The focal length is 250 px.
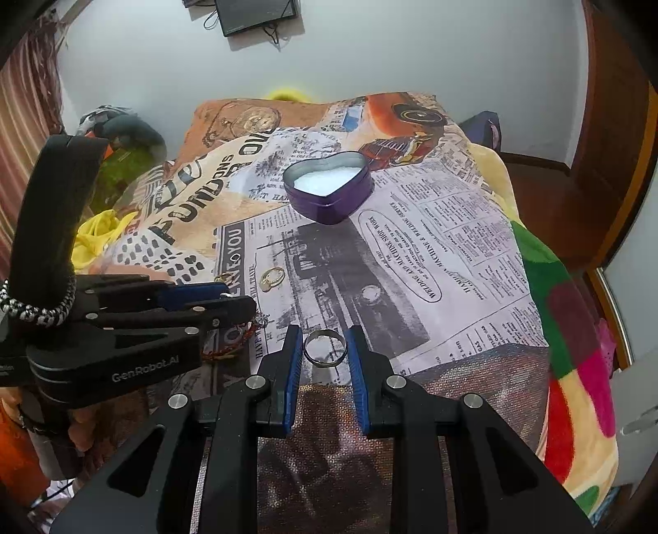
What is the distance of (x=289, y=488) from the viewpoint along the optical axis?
0.090 m

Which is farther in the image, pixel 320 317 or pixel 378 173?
pixel 378 173

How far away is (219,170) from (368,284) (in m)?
0.322

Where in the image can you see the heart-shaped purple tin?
[329, 187]

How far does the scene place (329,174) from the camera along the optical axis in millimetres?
275

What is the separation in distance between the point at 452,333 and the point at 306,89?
143.7cm

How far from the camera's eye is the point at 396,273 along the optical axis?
187 mm

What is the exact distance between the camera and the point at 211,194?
304 mm

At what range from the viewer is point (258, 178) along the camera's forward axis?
32.0cm

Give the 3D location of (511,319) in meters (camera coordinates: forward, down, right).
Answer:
(0.138, 0.033, 0.133)

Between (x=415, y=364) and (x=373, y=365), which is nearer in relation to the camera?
(x=373, y=365)

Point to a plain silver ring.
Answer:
[324, 347]

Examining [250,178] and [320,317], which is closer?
[320,317]

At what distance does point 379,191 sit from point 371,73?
1232 millimetres

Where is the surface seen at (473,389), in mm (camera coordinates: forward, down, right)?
(115, 67, 87)

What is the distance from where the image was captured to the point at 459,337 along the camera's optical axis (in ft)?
0.447

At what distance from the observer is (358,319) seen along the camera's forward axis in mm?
160

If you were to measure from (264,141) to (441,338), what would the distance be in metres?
0.391

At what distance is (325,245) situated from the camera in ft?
0.741
